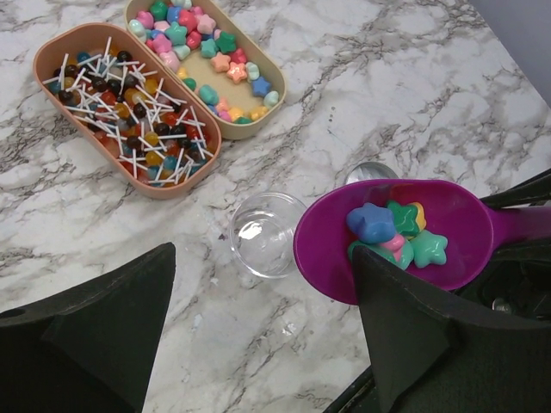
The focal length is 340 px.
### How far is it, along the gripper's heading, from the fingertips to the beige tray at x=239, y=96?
28.2 centimetres

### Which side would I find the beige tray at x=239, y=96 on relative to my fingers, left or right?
left

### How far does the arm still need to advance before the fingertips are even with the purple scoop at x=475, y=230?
3.2 centimetres

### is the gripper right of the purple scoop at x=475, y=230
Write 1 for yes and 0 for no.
0

